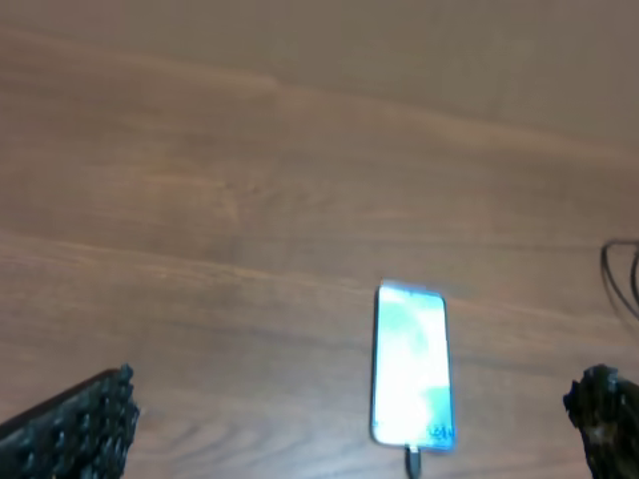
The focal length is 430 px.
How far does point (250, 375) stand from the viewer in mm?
390

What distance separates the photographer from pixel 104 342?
15.35 inches

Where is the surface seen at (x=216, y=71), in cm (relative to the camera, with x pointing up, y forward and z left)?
(26.1, 67.8, 15.9)

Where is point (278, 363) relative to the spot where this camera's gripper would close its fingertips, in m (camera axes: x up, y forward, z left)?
(-0.081, 0.305, 0.041)

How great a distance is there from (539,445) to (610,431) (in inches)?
14.72

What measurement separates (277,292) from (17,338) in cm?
22.8

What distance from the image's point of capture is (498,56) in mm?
650

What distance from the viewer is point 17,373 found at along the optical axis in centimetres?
36.4

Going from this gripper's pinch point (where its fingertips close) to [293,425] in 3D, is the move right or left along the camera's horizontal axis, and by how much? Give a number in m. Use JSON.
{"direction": "left", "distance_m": 0.026}

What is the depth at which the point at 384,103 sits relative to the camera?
2.298ft

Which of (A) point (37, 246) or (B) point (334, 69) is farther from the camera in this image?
(B) point (334, 69)

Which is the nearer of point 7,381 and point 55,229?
point 7,381

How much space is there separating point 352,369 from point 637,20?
0.638 metres

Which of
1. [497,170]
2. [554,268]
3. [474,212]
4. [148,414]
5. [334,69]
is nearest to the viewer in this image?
[148,414]

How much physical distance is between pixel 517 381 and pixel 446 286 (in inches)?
4.77

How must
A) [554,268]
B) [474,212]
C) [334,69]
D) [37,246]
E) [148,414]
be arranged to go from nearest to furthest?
1. [148,414]
2. [37,246]
3. [554,268]
4. [474,212]
5. [334,69]

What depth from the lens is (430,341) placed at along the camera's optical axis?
433mm

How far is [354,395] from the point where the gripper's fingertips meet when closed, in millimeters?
318

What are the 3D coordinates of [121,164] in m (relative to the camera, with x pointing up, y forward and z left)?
(0.089, 0.524, 0.234)

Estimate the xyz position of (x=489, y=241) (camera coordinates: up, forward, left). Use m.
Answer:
(-0.003, 0.542, -0.217)

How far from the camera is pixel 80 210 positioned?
0.474 m

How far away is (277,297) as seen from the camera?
44.5cm

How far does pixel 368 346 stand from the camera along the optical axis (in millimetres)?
425

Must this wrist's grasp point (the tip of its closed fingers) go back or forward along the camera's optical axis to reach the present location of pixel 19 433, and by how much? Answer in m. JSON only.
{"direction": "back", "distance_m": 0.028}

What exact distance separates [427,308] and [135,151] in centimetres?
39.7

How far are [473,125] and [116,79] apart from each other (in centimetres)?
54.8
